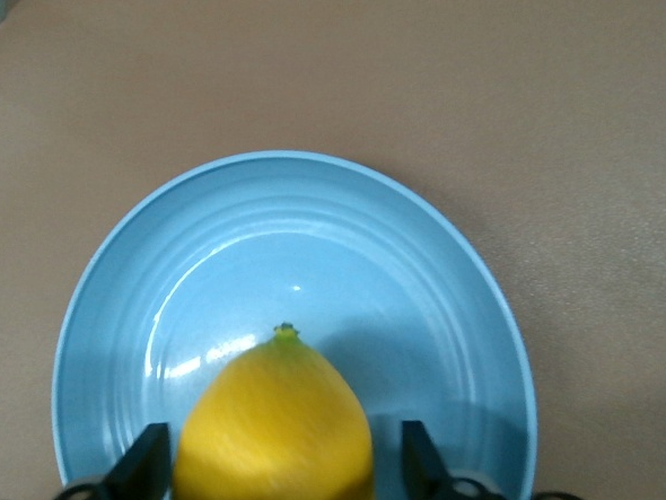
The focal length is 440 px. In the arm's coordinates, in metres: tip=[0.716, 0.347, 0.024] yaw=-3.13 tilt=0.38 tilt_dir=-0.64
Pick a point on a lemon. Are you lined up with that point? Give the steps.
Lemon: pixel (272, 441)
Spot straight below the gripper: (286, 431)
Error right in the image ~ 0.014 m (measured in the arm's xy plane; from this camera angle, the point appears left of the landing spot)
Error up in the image ~ 0.010 m (measured in the arm's xy plane; from this camera angle, the point appears below the landing spot)
Image right, in the arm's axes = (cos(yaw), sin(yaw)) = (cos(-3.13), sin(-3.13)) = (-1.000, -0.012)
Image up, in the arm's axes = (-sin(yaw), cos(yaw)) = (0.012, -1.000)
Move = error right * image right + error up * image up = 0.014 * (-1.000, -0.012) + 0.010 * (0.012, -1.000) = (-0.014, -0.010) m
Goal = tip + move = (0.716, 0.347) + (-0.014, -0.010) = (0.702, 0.337) m
Length of the move = sqrt((-0.014)**2 + (-0.010)**2) = 0.017 m
Lined up (within 0.02 m)? 0.017 < 0.02, so yes
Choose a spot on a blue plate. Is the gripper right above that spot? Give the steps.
Blue plate: pixel (290, 247)
Spot straight below the gripper: (286, 431)
Error right in the image ~ -0.004 m
Error up in the image ~ 0.072 m
Image right, in the arm's axes = (cos(yaw), sin(yaw)) = (cos(-3.13), sin(-3.13)) = (-1.000, -0.012)
Image up, in the arm's axes = (-sin(yaw), cos(yaw)) = (0.012, -1.000)
Move = error right * image right + error up * image up = -0.004 * (-1.000, -0.012) + 0.072 * (0.012, -1.000) = (0.005, -0.072) m
Goal = tip + move = (0.716, 0.347) + (0.005, -0.072) = (0.721, 0.275) m
Length of the move = sqrt(0.005**2 + (-0.072)**2) = 0.072 m
Lined up (within 0.02 m)? 0.072 >= 0.02, so no
